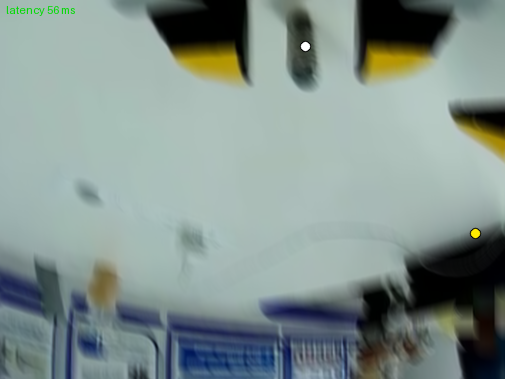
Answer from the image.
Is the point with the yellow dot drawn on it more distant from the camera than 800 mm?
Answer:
No.
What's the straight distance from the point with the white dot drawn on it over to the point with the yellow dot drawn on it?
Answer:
491 mm.
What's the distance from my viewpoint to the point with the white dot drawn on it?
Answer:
146 mm.
